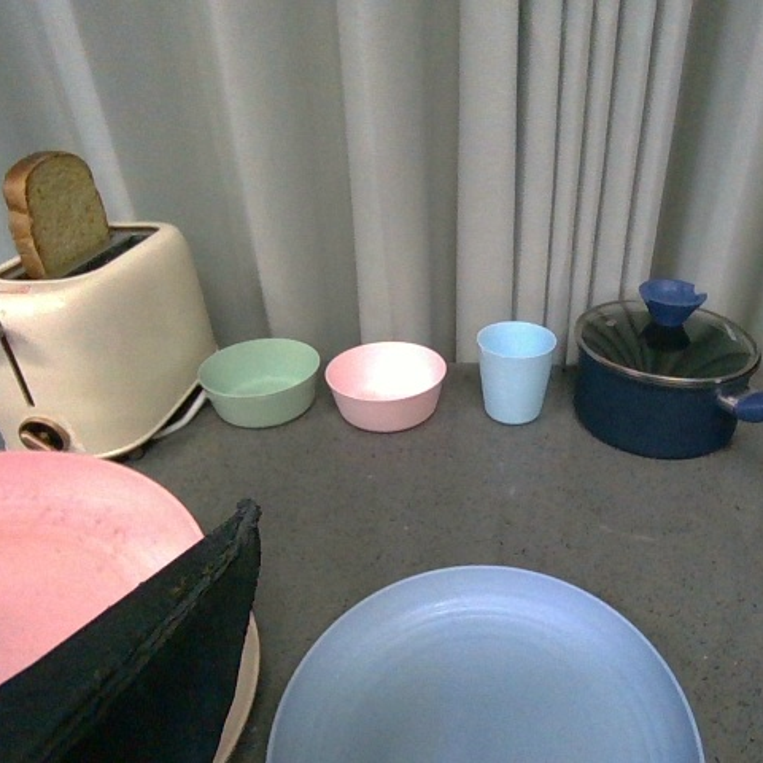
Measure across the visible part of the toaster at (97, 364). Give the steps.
Real span ≈ 15.3 cm
Endpoints: (67, 275), (126, 451)
Apparent span = √((126 − 67)² + (451 − 275)²) = 186 px
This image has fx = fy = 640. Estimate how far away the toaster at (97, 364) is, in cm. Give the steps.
Distance from the camera = focal length × real span / apparent span = 640 × 15.3 / 186 = 52.6 cm
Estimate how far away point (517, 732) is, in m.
0.35
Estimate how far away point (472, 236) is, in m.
0.64
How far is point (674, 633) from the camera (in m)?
0.41
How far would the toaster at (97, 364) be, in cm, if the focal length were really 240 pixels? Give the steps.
Distance from the camera = focal length × real span / apparent span = 240 × 15.3 / 186 = 19.7 cm
